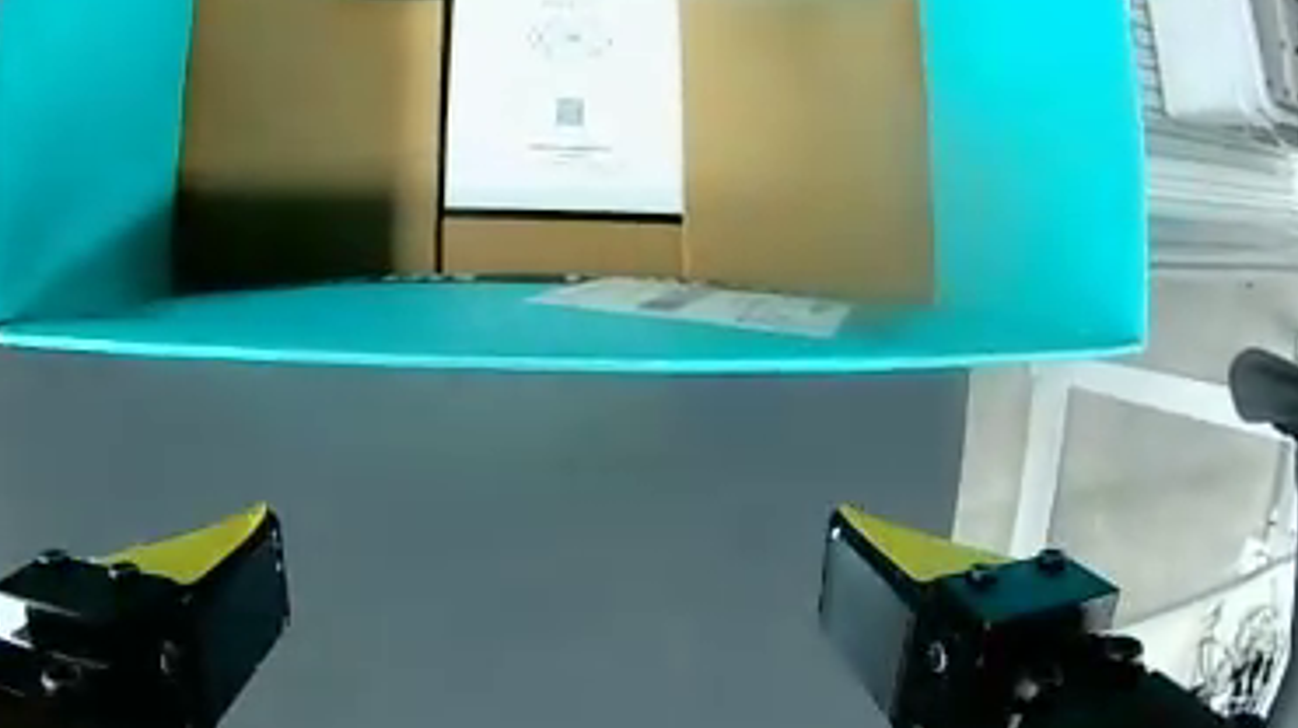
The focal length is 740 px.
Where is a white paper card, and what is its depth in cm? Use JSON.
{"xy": [565, 85], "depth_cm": 34.8}
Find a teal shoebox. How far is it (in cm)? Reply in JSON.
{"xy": [64, 33], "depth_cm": 22.9}
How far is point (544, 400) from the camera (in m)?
0.351
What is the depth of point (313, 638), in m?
0.351
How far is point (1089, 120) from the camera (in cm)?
22.7
